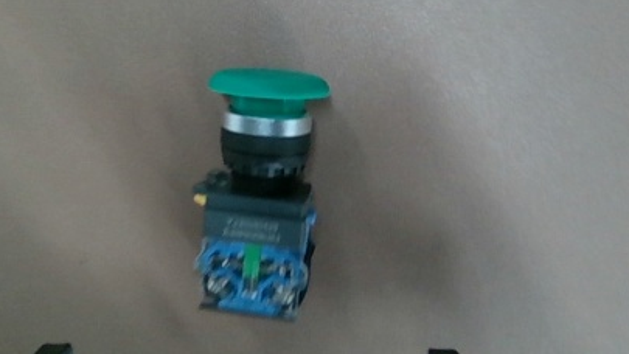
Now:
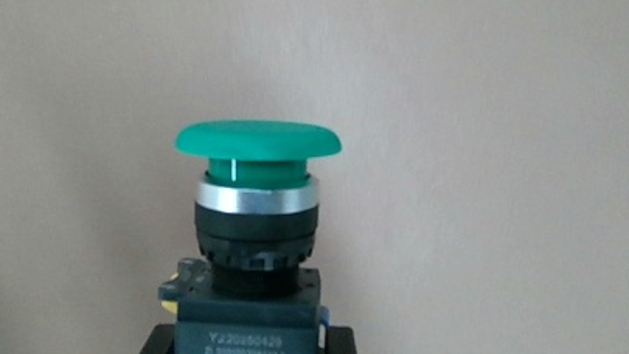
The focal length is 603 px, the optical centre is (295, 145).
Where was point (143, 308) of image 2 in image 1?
[152, 94]
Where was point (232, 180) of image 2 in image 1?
moved
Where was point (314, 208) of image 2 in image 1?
moved
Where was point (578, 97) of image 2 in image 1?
out of view
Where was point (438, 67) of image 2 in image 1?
out of view
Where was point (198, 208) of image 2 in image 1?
moved
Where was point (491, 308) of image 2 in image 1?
out of view
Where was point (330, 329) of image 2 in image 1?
on the gripper
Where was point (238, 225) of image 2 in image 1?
moved
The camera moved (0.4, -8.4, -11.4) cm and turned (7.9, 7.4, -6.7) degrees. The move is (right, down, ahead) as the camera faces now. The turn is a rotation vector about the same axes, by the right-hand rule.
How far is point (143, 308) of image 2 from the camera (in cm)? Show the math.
In image 1: (152, 94)
Lens distortion: small
Corrected for the turn = (152, 94) rotated by (-7.9, -7.4, 6.7) degrees = (70, 155)
Parallax in y = 155 - 308 = -153 px
Pixels from centre = 155 - 145 = 10 px
Depth = (focal length * move down - pixels from centre * move ahead) / parallax = (603 * (-8.4) - 10 * (-11.4)) / (-153) = (-5065.2 - (-114)) / (-153) = -4951.2 / (-153) = 32.4 cm
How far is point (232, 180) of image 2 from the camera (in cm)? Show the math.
In image 1: it moved, so can't triangulate
Depth by eye ~ 13.3 cm
